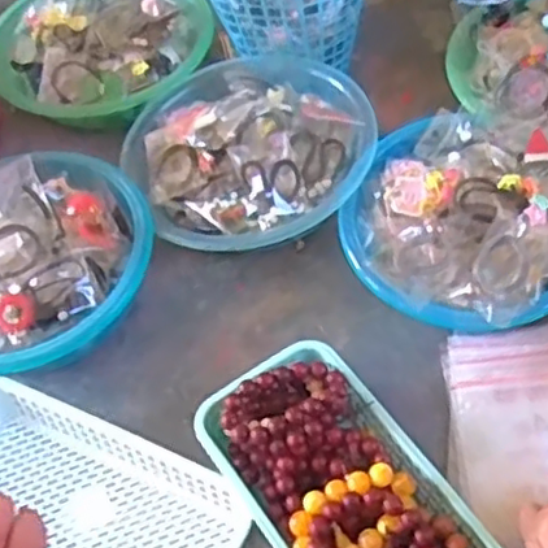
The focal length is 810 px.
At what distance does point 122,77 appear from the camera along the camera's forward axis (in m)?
0.871

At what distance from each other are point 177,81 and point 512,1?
1.176 feet

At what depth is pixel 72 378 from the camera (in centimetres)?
75.2

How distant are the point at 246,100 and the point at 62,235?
0.727ft

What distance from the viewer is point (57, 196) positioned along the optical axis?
753 mm

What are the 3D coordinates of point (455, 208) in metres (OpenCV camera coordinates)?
(0.151, -0.055, 0.669)

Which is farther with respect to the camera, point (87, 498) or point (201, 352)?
point (201, 352)

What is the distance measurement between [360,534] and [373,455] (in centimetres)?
6.3

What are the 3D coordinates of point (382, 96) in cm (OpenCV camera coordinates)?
(12.0, -19.5, 89.1)

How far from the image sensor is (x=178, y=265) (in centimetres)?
79.9

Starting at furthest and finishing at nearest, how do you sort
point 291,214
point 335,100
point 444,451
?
point 335,100, point 291,214, point 444,451

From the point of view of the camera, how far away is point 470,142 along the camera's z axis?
0.728m

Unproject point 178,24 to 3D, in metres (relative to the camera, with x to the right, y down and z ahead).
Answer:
(-0.103, -0.275, 0.915)

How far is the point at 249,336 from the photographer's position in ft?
2.410

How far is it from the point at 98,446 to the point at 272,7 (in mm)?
439

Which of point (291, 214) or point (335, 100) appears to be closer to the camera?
point (291, 214)

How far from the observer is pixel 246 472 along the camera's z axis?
25.41 inches

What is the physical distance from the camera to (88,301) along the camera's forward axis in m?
0.698

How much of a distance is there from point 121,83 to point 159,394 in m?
0.341

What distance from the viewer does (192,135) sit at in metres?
0.788

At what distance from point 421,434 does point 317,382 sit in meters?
0.098

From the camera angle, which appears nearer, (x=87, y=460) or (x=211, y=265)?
(x=87, y=460)

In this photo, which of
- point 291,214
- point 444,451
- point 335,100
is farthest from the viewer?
point 335,100
